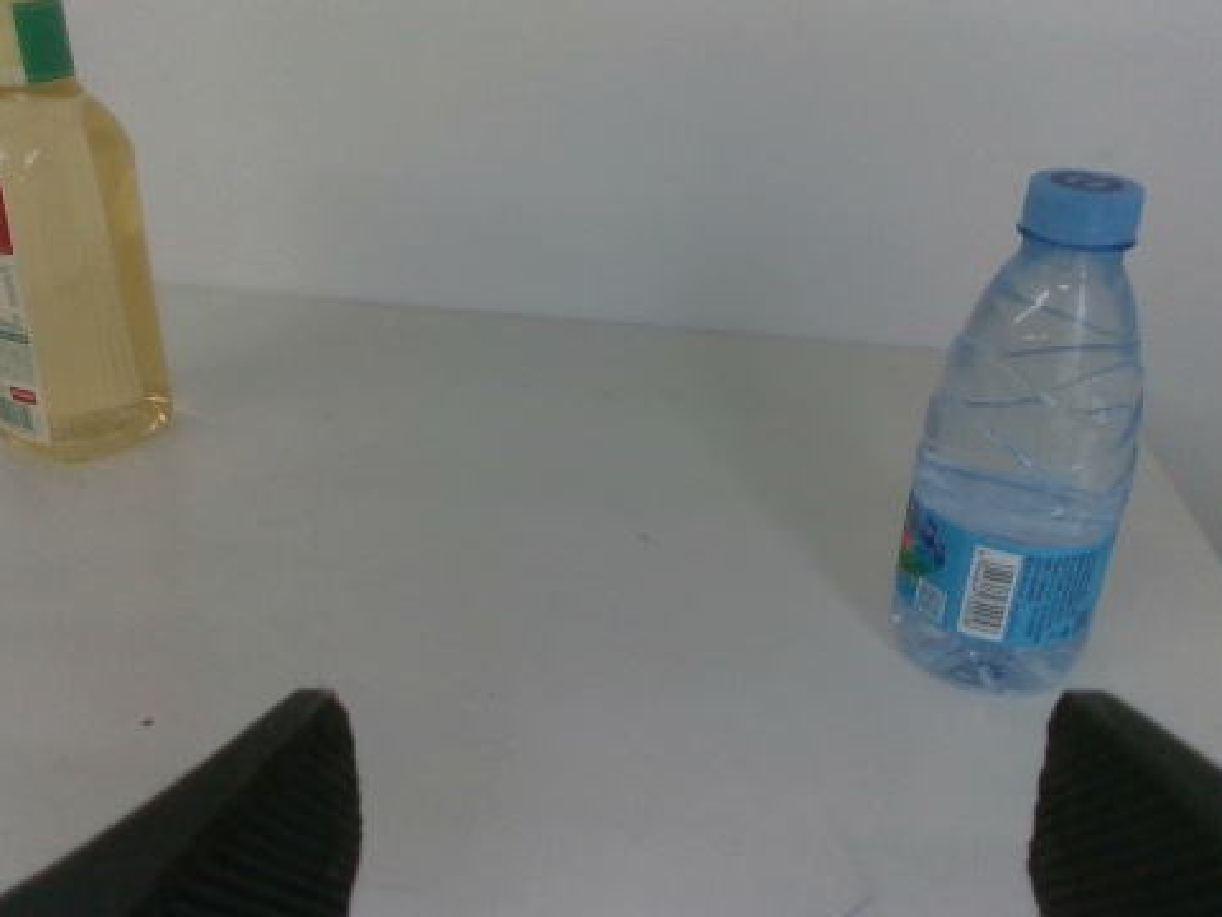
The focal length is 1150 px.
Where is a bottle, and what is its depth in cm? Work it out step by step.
Pixel: (1027, 457)
Endpoints: (972, 686), (1093, 175)
Apparent size = sqrt((1093 - 972)**2 + (686 - 175)**2) = 525 px
True size ~ 16.6 cm
Depth = focal length * true size / apparent size = 1150 * 16.6 / 525 = 36.4 cm
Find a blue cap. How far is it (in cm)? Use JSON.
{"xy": [1083, 205], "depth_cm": 31.7}
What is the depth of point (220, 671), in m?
0.37
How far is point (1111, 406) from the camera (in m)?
0.34
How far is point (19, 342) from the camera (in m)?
0.45
